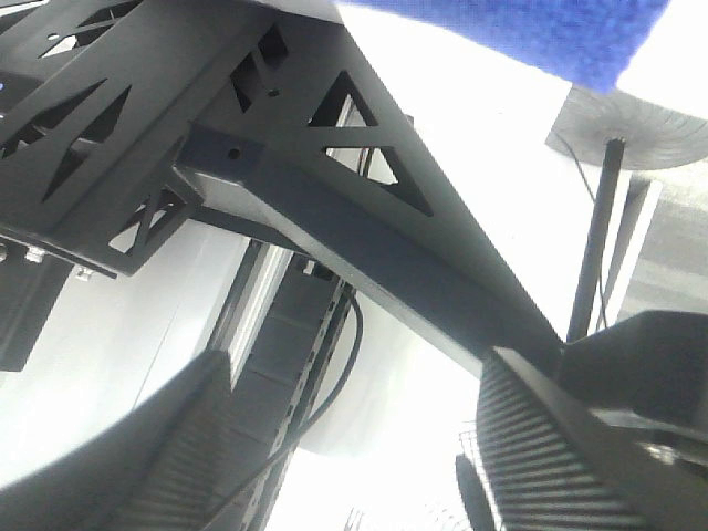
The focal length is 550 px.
Q: From where this photo was taken, how far away is the spot at pixel column 618, row 449? Use cm. Roughly is fine. Format: JSON
A: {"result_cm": 8}
Q: distance from camera to the spot at pixel column 682, row 496? Use cm. Roughly is fine. Format: JSON
A: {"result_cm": 7}
Q: Tell me how far into the scene the spot at pixel column 673, row 23 sits, measured from the camera. Use cm. Roughly is fine. Format: JSON
A: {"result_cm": 7}
Q: Is the camera more than 10cm away from the spot at pixel column 135, row 482? Format: JSON
A: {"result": false}
Q: Need depth of the spot at pixel column 482, row 312 from the camera. Use cm. Roughly is fine. Format: JSON
A: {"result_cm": 21}
Q: Give me the depth of the spot at pixel column 200, row 505. Use cm. Roughly is fine. Format: JSON
A: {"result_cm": 10}
